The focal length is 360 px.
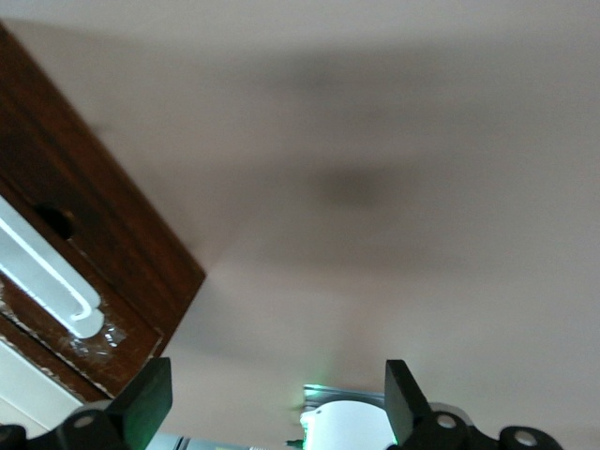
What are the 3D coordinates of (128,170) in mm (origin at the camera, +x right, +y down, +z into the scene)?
(-206, -71, 429)

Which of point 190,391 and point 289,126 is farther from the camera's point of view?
point 190,391

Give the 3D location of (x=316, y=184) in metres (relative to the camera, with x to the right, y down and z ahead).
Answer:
(0.015, -0.050, 0.396)

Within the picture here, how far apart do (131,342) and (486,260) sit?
1.312 ft

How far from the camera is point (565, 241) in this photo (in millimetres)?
384

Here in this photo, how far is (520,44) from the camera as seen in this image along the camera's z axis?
0.29 meters

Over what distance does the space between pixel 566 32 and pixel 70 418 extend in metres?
0.38

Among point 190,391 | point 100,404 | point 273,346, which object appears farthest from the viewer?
point 190,391

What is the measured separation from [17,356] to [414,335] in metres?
0.45

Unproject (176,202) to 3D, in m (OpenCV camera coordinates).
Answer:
(-0.154, -0.035, 0.445)

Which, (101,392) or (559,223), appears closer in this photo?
(101,392)

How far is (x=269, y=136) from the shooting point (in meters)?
0.37

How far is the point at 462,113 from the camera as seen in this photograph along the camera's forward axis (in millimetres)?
326

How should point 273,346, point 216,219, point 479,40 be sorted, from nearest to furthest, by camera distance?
point 479,40, point 216,219, point 273,346

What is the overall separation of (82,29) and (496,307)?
549 millimetres

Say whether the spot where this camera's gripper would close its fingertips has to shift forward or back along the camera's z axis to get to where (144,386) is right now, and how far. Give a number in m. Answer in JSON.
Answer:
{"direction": "back", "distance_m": 0.042}

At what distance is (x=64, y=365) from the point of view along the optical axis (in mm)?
318

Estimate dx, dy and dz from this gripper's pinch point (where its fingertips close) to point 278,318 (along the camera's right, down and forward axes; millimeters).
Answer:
(-24, 79, 381)

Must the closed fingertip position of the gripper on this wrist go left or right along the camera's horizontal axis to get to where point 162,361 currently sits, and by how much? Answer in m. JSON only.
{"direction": "left", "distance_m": 0.041}

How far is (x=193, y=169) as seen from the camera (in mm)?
412

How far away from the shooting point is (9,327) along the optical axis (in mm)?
290

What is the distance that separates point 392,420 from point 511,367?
0.48 metres

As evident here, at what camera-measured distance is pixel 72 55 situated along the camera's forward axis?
35.8 centimetres

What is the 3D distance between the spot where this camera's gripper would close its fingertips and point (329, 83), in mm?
253

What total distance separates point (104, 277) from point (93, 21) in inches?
9.66

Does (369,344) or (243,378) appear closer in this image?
(369,344)

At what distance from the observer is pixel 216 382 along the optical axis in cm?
69.5
